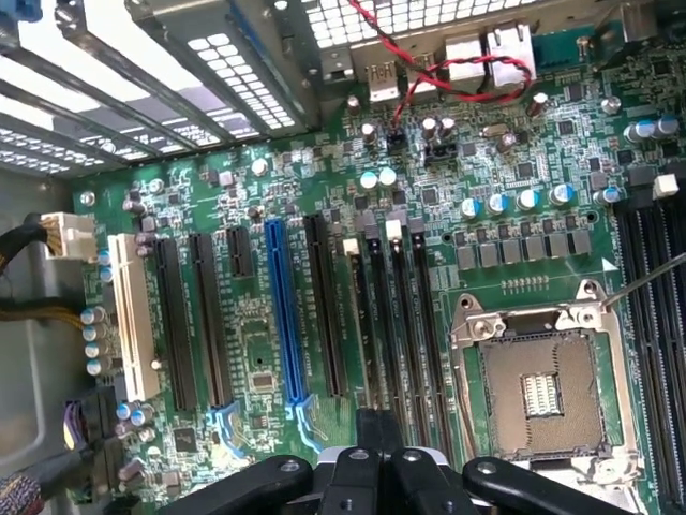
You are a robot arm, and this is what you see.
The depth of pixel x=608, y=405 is 8 in.
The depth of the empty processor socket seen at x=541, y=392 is 8 in.
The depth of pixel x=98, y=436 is 8 in.
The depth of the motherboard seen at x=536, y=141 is 8 in.
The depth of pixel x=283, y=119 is 8 in.
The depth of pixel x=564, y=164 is 8 in.
